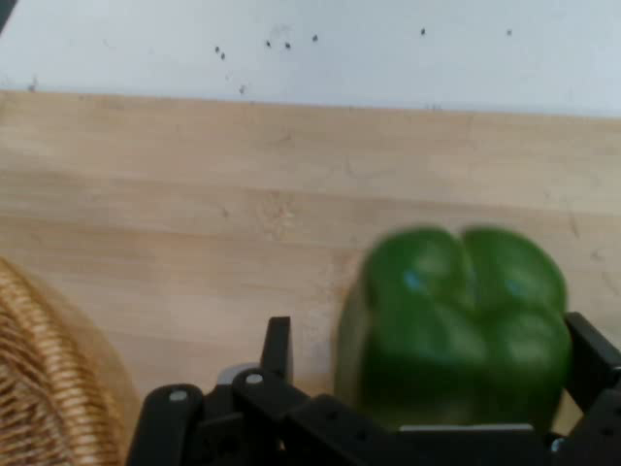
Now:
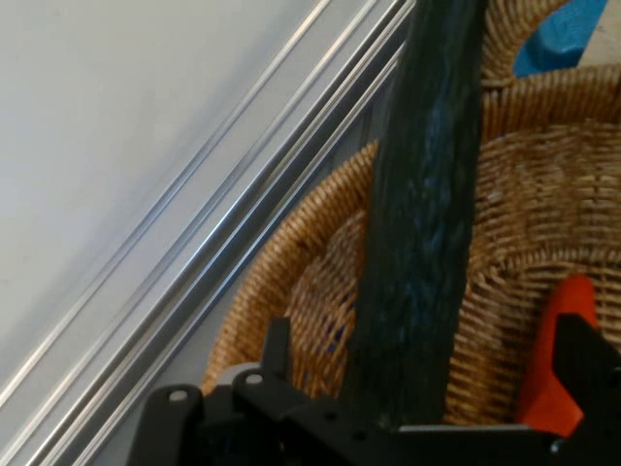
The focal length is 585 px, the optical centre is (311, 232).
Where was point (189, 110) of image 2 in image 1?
out of view
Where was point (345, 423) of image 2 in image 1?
on the gripper
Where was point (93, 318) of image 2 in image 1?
out of view
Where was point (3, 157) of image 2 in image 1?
out of view
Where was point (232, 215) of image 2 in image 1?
out of view
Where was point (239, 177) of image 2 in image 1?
out of view
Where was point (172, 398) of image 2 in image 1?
on the gripper
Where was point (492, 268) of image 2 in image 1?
out of view
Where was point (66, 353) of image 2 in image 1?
out of view
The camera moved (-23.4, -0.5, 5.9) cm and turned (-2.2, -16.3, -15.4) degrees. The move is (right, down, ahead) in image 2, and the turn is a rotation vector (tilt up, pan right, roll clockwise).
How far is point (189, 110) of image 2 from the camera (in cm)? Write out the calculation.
In image 1: out of view, so can't triangulate
Estimated depth ≈ 38.1 cm
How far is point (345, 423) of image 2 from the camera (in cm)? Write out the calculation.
In image 1: it moves with the camera, so can't triangulate
Estimated depth ≈ 10.7 cm
